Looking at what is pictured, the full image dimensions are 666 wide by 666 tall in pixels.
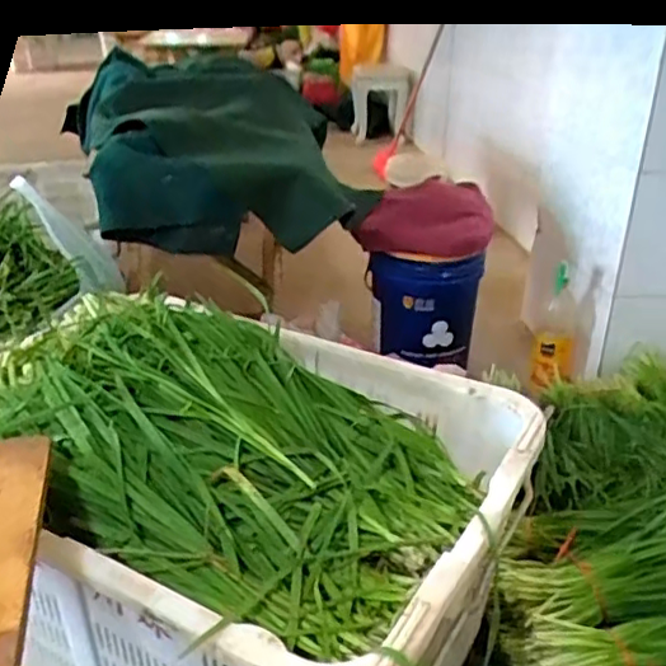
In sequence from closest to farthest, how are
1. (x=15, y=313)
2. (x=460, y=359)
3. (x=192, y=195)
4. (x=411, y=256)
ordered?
(x=15, y=313) → (x=192, y=195) → (x=411, y=256) → (x=460, y=359)

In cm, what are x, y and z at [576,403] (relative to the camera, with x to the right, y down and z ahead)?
(54.9, 15.9, 163.2)

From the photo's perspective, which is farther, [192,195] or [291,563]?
[192,195]

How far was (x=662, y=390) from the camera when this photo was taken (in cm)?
170.2

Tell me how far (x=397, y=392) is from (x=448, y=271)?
0.932 m

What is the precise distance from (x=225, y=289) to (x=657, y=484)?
1029 mm

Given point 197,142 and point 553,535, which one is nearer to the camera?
point 553,535

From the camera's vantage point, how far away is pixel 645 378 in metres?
1.748

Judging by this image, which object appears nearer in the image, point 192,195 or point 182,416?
point 182,416

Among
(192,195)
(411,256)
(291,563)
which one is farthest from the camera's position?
(411,256)

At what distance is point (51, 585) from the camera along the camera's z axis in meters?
0.720

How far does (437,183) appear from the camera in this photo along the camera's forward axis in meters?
1.613

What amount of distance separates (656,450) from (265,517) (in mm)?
1020

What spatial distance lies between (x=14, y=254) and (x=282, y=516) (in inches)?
38.09

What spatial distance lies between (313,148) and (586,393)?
85.4cm

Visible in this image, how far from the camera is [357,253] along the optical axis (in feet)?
5.753

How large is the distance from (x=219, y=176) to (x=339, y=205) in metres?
0.263

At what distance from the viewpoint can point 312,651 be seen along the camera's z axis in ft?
1.972

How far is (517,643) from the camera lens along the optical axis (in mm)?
1031

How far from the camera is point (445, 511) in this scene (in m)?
0.744

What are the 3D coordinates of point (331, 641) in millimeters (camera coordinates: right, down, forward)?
(-2, 259, 607)

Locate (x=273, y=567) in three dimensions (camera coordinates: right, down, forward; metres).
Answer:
(-0.053, 0.212, 0.654)

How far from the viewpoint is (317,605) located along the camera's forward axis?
0.626 metres
